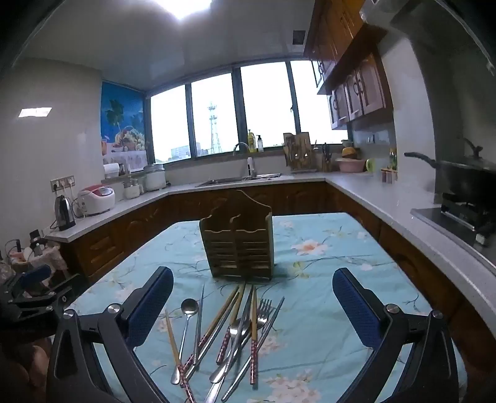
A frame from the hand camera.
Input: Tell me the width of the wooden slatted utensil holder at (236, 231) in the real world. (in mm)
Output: Close to 145 mm.
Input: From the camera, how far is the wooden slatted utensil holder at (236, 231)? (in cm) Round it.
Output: Roughly 37 cm.
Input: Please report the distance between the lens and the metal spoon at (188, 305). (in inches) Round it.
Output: It's 12 in away.
